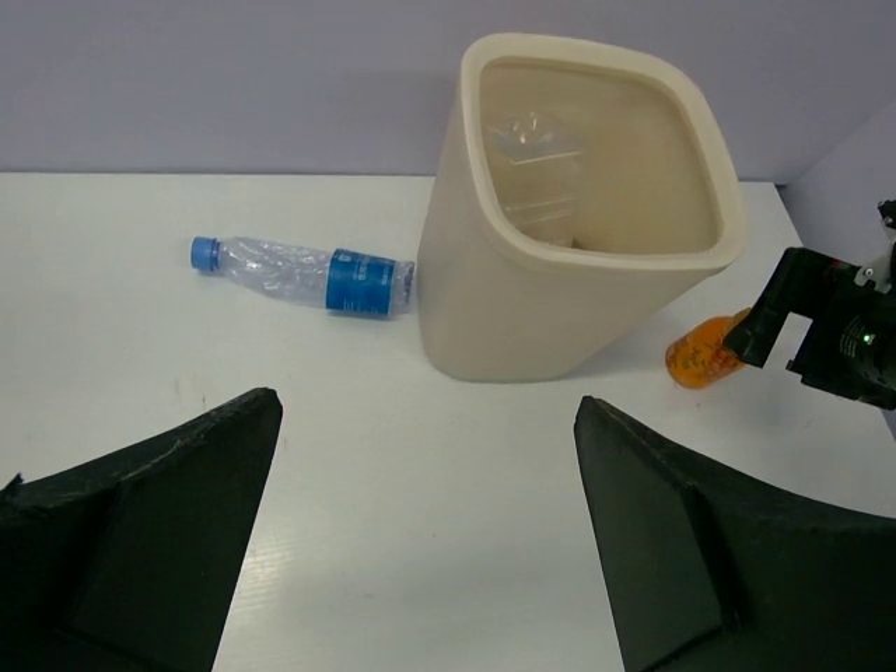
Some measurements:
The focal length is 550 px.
Prompt: length the blue-capped bottle near <343, 280> please
Response: Best guess, 21.6 centimeters.

Prompt: What distance separates the small orange bottle near <697, 360> from the camera?
Response: Around 59.5 centimeters.

Prompt: How wide is the blue-capped bottle near <343, 280> where the fingers would close on it?
Response: Just about 5.7 centimeters.

